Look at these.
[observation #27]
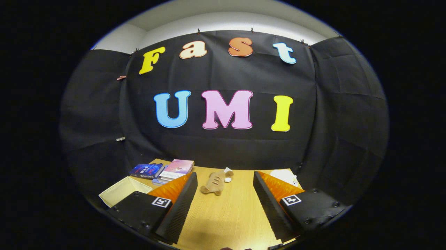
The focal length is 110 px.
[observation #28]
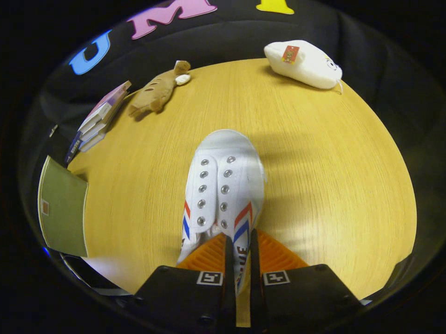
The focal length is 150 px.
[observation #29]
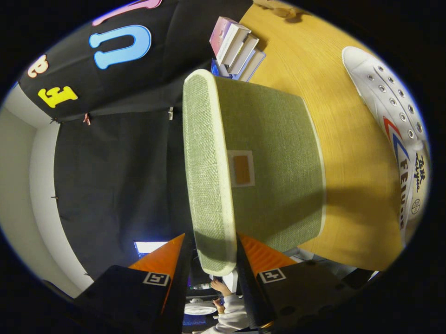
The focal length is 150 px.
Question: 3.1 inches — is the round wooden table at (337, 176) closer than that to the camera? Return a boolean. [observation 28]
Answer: false

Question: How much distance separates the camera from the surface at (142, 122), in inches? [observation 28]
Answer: 14.5

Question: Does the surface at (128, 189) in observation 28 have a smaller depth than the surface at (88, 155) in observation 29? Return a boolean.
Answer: true

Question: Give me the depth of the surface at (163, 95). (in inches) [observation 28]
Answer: 13.5

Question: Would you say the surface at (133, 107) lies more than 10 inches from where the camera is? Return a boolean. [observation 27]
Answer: true

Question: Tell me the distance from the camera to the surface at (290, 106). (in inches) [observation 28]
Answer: 9.8

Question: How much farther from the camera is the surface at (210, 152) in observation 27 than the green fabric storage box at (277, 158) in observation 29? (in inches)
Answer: 28.0

